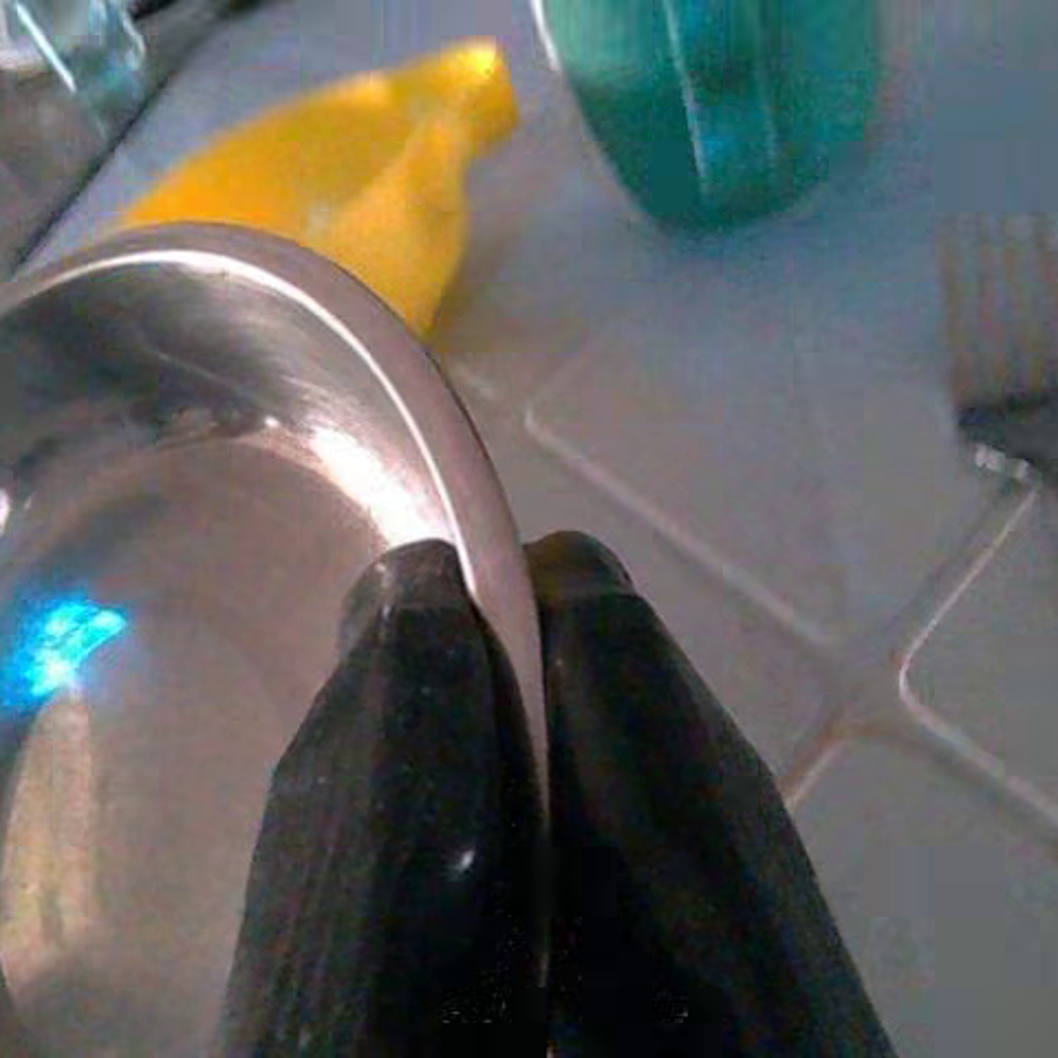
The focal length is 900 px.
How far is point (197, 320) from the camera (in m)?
0.128
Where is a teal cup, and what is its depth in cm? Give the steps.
Location: (719, 102)
Opposite edges: (585, 115), (871, 115)
Size in pixels = 871 - 585 = 286 px
Real size ≈ 6.0 cm
Depth = focal length · real size / size in pixels = 900 · 6.0 / 286 = 18.9 cm
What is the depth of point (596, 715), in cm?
6.4
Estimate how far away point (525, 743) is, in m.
0.068
